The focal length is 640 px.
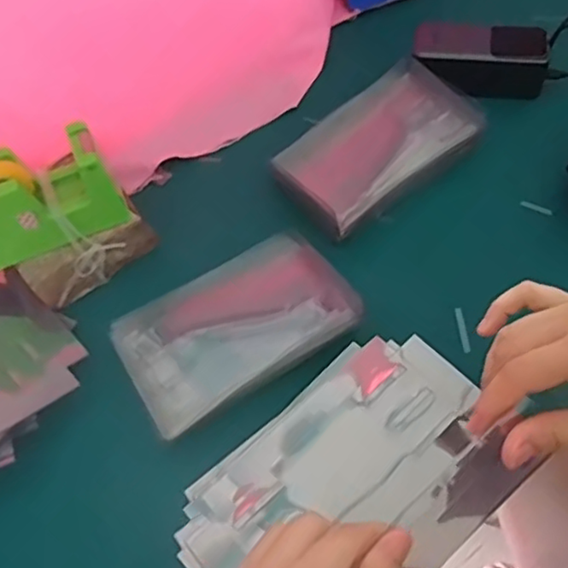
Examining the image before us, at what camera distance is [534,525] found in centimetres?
66.3

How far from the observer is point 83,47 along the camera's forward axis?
0.549 metres

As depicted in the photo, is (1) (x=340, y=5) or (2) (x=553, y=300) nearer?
(2) (x=553, y=300)

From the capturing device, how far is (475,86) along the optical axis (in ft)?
2.014

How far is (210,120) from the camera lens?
620 millimetres

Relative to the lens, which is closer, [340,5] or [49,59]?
[49,59]

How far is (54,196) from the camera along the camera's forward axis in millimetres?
509

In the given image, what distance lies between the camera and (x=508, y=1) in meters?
0.793

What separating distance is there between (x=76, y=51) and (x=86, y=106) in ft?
0.152

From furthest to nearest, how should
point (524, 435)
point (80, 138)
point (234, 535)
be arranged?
point (80, 138), point (234, 535), point (524, 435)

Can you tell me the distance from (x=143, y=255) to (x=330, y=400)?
0.708 feet

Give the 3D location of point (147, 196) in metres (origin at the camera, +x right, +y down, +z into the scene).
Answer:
(-0.128, -0.082, 0.606)

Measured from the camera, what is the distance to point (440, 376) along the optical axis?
1.504ft

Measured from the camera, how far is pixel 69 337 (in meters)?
0.525

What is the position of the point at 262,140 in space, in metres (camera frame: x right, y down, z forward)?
(-0.021, -0.144, 0.638)

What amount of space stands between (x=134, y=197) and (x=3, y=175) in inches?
5.85

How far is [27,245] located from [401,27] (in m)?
0.501

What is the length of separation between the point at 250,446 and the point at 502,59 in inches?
16.41

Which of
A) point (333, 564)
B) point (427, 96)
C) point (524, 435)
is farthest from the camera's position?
point (427, 96)

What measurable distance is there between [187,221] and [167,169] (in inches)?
2.51

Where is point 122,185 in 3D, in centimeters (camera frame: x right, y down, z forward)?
(-15.0, -9.2, 60.3)

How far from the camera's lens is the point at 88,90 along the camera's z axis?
562mm

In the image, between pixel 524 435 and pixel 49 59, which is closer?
pixel 524 435
